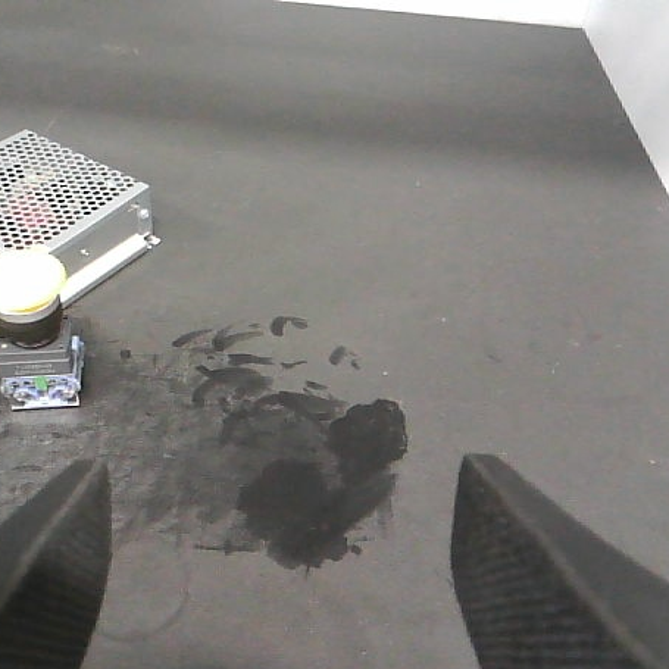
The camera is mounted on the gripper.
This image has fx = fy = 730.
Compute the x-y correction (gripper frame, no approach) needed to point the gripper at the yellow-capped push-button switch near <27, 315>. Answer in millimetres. It's 110 millimetres to the left and 39 millimetres down in the gripper's frame.
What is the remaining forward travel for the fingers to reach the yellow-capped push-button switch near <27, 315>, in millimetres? Estimated 201 millimetres.
